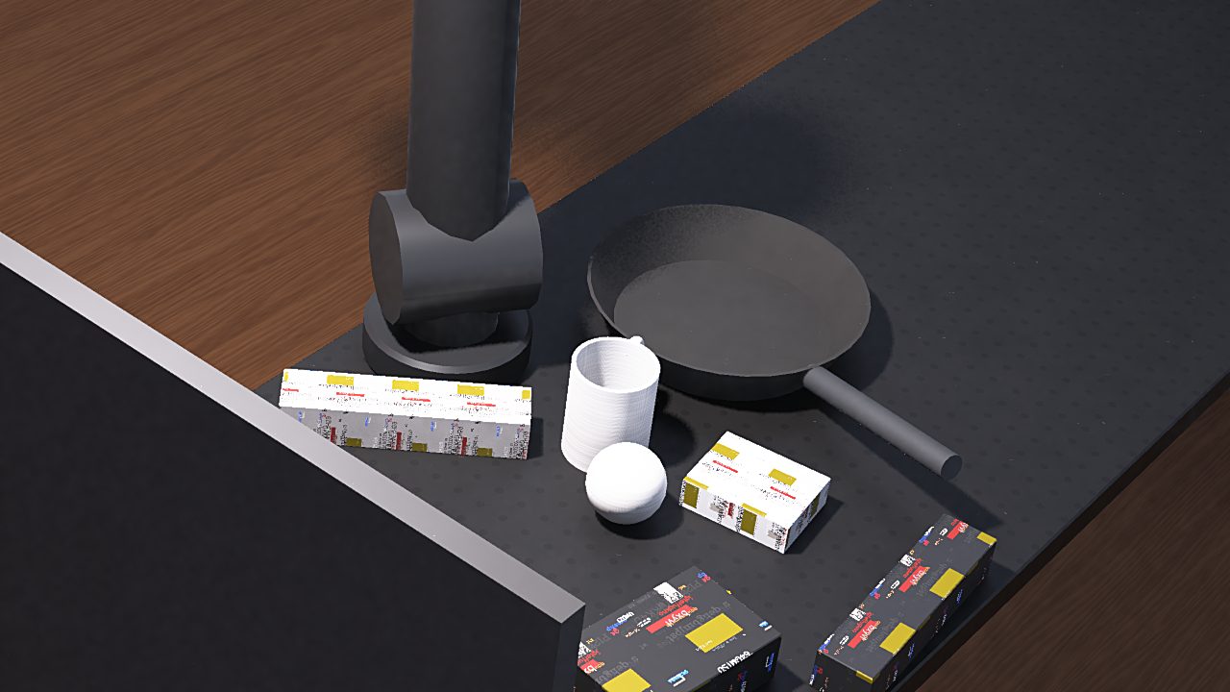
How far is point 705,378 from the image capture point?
6.702 feet

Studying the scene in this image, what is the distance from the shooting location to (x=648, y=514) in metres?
1.921

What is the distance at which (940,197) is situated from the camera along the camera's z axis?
234.8cm

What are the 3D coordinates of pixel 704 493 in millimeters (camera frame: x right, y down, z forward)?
(69, 113, 1947)

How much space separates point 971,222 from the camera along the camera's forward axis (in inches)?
91.37

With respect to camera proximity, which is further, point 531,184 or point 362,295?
point 531,184

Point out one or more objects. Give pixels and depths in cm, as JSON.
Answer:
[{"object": "pan", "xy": [745, 311], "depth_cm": 216.8}, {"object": "box", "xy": [410, 412], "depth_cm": 196.3}]

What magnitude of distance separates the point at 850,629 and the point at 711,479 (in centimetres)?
18.9

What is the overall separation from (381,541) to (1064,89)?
1351 millimetres

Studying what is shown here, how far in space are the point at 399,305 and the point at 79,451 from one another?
50.7 cm

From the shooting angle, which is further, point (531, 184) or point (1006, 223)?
point (531, 184)

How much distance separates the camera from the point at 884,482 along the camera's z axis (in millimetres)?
2016

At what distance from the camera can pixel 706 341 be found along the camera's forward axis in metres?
2.129

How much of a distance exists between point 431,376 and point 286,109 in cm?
193.8

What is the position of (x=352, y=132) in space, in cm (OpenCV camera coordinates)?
(-40.0, -32.5, 385.3)

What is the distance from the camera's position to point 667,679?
1755 mm

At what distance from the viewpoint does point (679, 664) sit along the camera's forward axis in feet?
5.800

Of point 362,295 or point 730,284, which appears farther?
point 362,295
